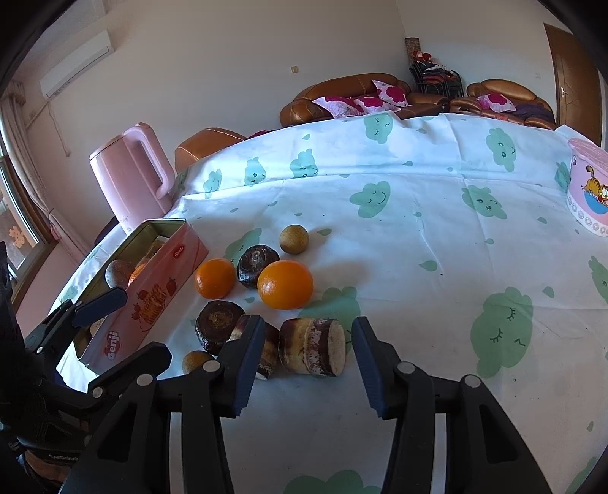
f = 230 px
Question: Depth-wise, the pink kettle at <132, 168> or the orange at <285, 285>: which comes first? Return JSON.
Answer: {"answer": "orange"}

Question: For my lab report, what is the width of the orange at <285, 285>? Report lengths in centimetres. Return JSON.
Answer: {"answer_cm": 3.9}

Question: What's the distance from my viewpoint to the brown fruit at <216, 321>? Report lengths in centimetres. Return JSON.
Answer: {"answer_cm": 14.7}

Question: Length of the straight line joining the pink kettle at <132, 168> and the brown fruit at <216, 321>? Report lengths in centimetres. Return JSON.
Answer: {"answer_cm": 41.1}

